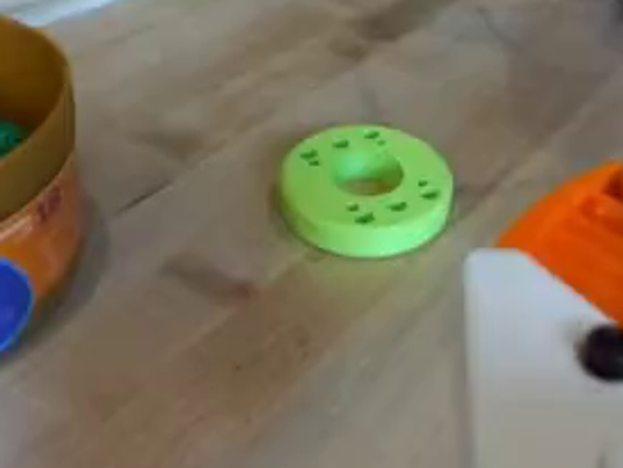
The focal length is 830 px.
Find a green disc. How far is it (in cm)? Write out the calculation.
Pixel: (364, 191)
Edges: (278, 191), (451, 191)
Span in pixels = 451 - 278 = 173 px
Real span: about 8.6 cm
Distance = focal length * real span / span in pixels = 830 * 8.6 / 173 = 41.3 cm
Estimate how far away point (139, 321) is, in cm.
35.7
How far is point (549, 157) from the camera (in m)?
0.480
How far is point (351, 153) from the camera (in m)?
0.436
